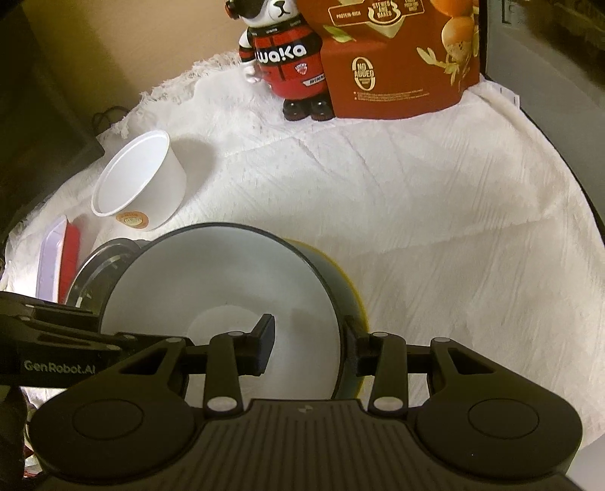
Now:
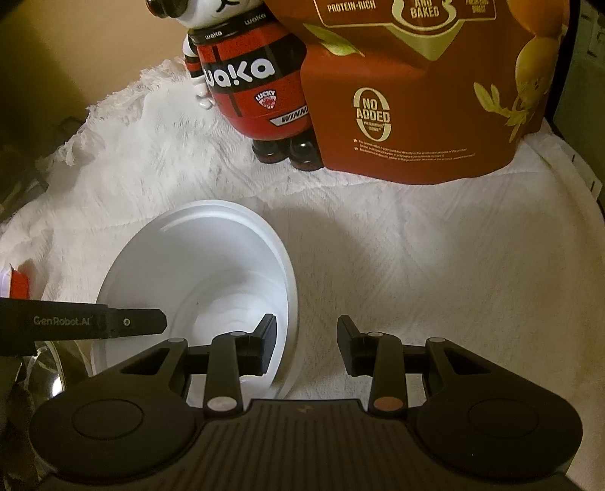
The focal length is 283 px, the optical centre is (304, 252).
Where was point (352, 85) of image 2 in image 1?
[351, 57]
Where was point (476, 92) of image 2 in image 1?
[419, 53]
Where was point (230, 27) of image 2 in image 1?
[281, 26]
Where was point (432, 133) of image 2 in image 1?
[399, 80]
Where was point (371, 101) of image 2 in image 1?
[362, 65]
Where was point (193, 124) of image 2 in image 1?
[236, 99]
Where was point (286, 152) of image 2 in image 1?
[307, 111]
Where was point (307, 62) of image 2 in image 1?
[324, 47]
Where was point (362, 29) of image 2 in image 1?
[354, 26]
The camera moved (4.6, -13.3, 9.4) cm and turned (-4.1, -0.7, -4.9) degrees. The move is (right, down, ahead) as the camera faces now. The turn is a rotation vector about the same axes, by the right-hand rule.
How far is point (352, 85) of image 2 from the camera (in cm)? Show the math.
Match in image 1: (351, 57)
Lens distortion: too large to triangulate
Depth ≈ 15.6 cm
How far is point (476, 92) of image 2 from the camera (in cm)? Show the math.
Match in image 1: (419, 53)
Lens distortion: too large to triangulate
Depth ≈ 13.3 cm
